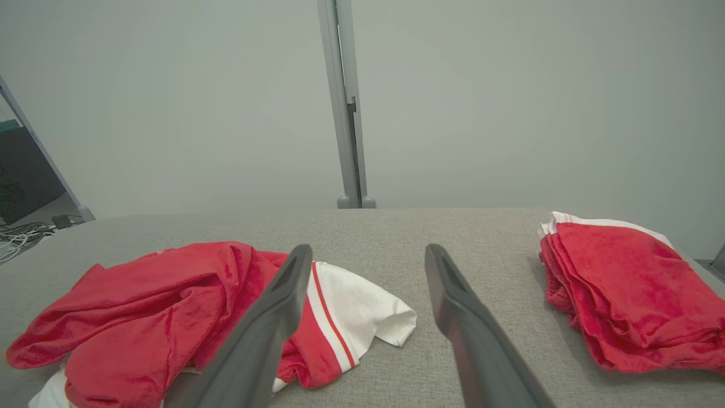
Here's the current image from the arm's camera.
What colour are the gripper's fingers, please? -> The gripper's fingers are dark grey.
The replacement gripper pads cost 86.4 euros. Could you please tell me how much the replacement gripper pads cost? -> The replacement gripper pads cost 86.4 euros.
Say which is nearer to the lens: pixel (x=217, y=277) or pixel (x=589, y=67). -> pixel (x=217, y=277)
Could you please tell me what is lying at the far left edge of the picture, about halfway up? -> It is a bundle of tangled cables.
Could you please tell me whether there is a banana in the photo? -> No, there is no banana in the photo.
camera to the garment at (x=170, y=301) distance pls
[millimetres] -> 241 millimeters
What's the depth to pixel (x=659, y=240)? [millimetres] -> 271 millimeters
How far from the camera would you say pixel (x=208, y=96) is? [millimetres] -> 718 millimeters
